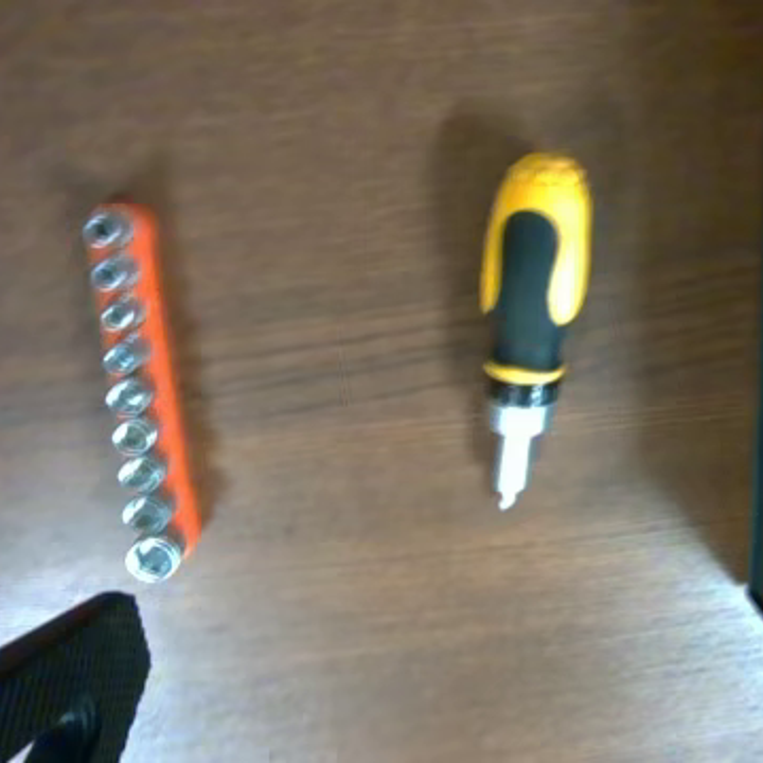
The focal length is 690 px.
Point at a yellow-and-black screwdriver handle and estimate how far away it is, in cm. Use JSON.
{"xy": [537, 253], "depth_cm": 19.6}
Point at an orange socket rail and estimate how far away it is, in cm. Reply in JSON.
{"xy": [160, 511], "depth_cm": 22.4}
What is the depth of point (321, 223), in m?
0.218
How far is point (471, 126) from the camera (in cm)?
21.2
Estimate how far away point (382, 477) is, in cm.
24.6
